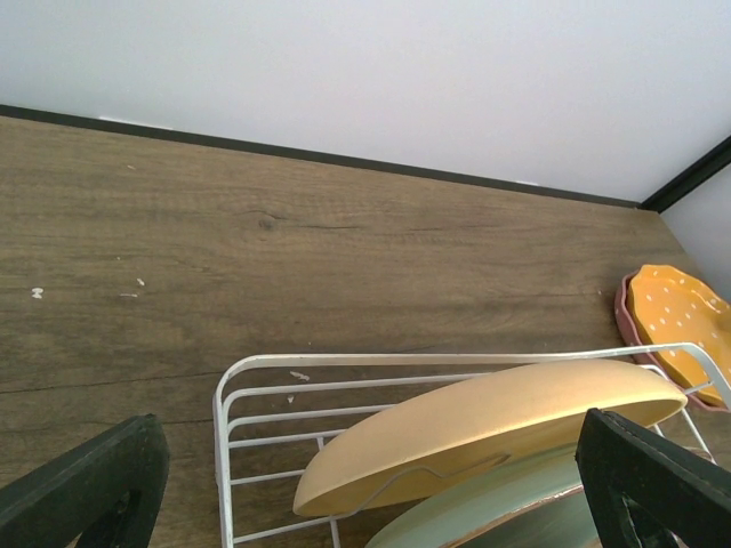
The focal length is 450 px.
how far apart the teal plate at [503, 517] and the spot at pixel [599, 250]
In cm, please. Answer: Approximately 58.4 centimeters.
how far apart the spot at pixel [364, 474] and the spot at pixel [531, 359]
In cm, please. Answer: Approximately 33.1 centimeters.
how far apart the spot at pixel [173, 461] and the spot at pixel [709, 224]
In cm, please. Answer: Approximately 89.8 centimeters.
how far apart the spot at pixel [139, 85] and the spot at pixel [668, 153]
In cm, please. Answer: Approximately 78.0 centimeters.
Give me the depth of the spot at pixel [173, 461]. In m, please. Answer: Approximately 0.269 meters.
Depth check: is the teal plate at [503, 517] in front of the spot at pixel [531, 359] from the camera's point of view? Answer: Yes.
